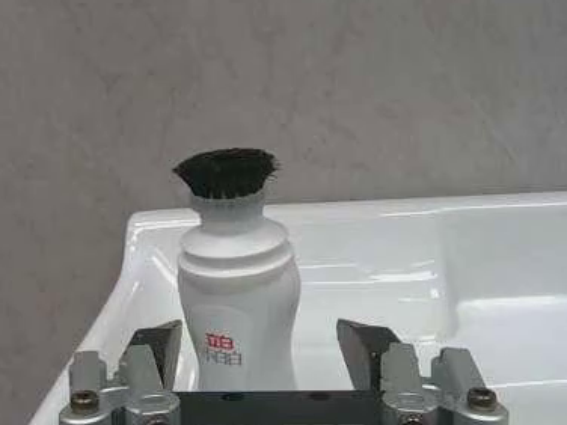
Operator: How far back from the lens is the spot at <145, 171>, in cm?
Robot: I'd estimate 41.5cm.
Operator: i need the depth for the black cap at <228, 175>
[cm]
Robot: Roughly 18.5cm from the viewpoint.
Operator: Estimate depth: the spot at <527, 142>. [cm]
Robot: Maybe 41.8cm.
Operator: From where this photo was taken, how far away is the spot at <413, 187>, in cm?
Robot: That's 42.5cm.
Operator: How far does the camera sit from the spot at <331, 41>, in cm?
Robot: It's 39.4cm away.
